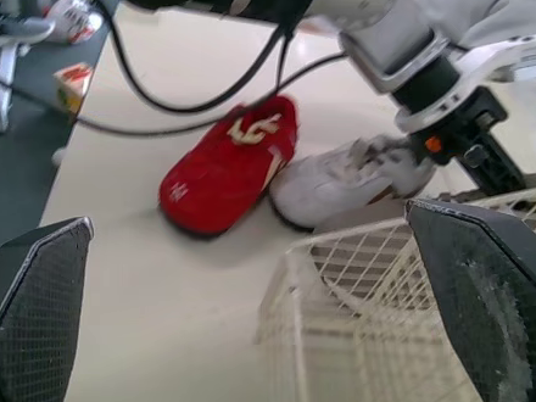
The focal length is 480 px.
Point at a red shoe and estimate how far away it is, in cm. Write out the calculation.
Location: (223, 177)
Edges: (205, 136), (263, 192)
Span in pixels = √((263 − 205)² + (192 − 136)²) = 81 px
Real span ≈ 6.7 cm
Depth = focal length × real span ÷ span in pixels = 480 × 6.7 ÷ 81 = 39.7 cm
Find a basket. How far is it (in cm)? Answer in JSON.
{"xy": [358, 353], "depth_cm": 34.9}
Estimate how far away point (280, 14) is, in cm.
30.0
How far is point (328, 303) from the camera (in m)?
0.369
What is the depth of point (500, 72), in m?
0.337
